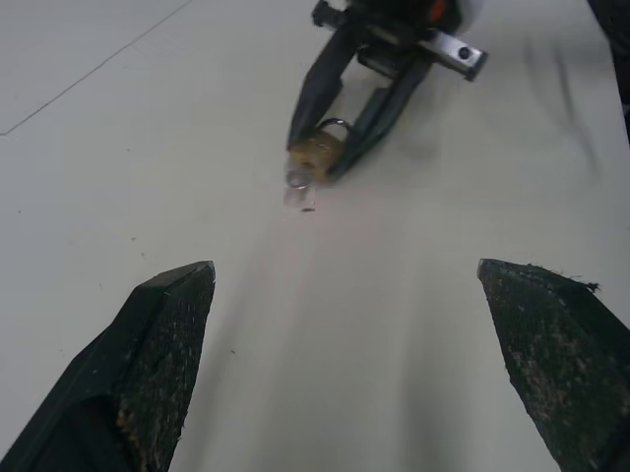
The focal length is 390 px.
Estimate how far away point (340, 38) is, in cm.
20.5
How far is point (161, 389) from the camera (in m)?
0.068
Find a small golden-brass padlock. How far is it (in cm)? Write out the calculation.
Location: (316, 152)
Edge pixels: (305, 168), (326, 133)
Apparent span = √((326 − 305)² + (168 − 133)²) = 41 px
True span ≈ 2.2 cm
Depth = focal length × true span / apparent span = 390 × 2.2 / 41 = 20.9 cm
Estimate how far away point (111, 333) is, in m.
0.064
